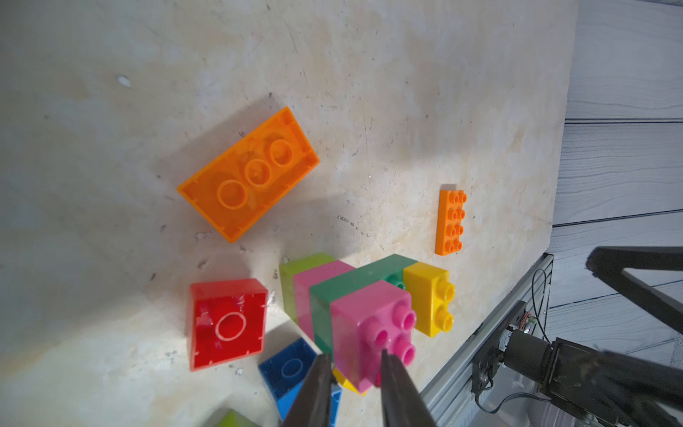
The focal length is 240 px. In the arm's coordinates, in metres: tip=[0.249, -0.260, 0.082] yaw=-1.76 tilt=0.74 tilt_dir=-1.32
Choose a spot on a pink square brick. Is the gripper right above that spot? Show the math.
Pink square brick: at (373, 315)
Spot straight below the gripper: (350, 361)
Gap right in the picture ≈ 0.005 m
Gap up in the picture ≈ 0.019 m
Picture right, in the arm's axes = (cos(yaw), sin(yaw)) = (cos(-1.76), sin(-1.76)) = (-0.188, -0.982)
Picture up, in the arm's axes = (-sin(yaw), cos(yaw)) = (0.982, -0.188)
Move = gap right × picture right + gap up × picture up = 0.005 × (-0.188, -0.982) + 0.019 × (0.982, -0.188) = (0.018, -0.008) m
New position = tip + move = (0.249, -0.260) + (0.018, -0.008) = (0.267, -0.268) m
Distance to move = √(0.018² + (-0.008)²) = 0.01970 m
Lined up (within 0.02 m)? 0.01970 < 0.02, so yes
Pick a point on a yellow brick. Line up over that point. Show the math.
Yellow brick: at (430, 288)
Spot straight below the gripper: (350, 361)
Gap right in the picture ≈ 0.044 m
Gap up in the picture ≈ 0.018 m
Picture right, in the arm's axes = (cos(yaw), sin(yaw)) = (cos(-1.76), sin(-1.76)) = (-0.188, -0.982)
Picture up, in the arm's axes = (-sin(yaw), cos(yaw)) = (0.982, -0.188)
Move = gap right × picture right + gap up × picture up = 0.044 × (-0.188, -0.982) + 0.018 × (0.982, -0.188) = (0.009, -0.047) m
New position = tip + move = (0.249, -0.260) + (0.009, -0.047) = (0.258, -0.307) m
Distance to move = √(0.009² + (-0.047)²) = 0.048 m
Already lined up (within 0.02 m)? 0.048 ≥ 0.02, so no
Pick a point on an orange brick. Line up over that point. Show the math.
Orange brick: at (243, 183)
Spot straight below the gripper: (350, 361)
Gap right in the picture ≈ -0.020 m
Gap up in the picture ≈ 0.065 m
Picture right, in the arm's axes = (cos(yaw), sin(yaw)) = (cos(-1.76), sin(-1.76)) = (-0.188, -0.982)
Picture up, in the arm's axes = (-sin(yaw), cos(yaw)) = (0.982, -0.188)
Move = gap right × picture right + gap up × picture up = -0.020 × (-0.188, -0.982) + 0.065 × (0.982, -0.188) = (0.068, 0.007) m
New position = tip + move = (0.249, -0.260) + (0.068, 0.007) = (0.317, -0.253) m
Distance to move = √(0.068² + 0.007²) = 0.068 m
Already lined up (within 0.02 m)? 0.068 ≥ 0.02, so no
